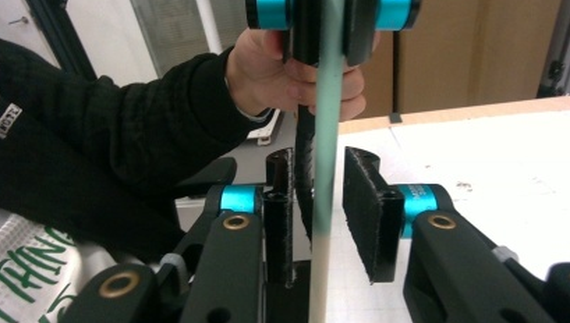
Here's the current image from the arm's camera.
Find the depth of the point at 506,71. 1619 millimetres, roughly.
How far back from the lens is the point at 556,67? It's 1634 millimetres away.
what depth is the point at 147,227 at 364 millimetres, roughly.
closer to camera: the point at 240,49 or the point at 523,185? It's the point at 240,49.
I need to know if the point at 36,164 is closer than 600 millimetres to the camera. Yes.
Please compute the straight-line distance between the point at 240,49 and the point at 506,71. Approximately 1913 millimetres.
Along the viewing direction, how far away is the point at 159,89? The depth is 304 millimetres.
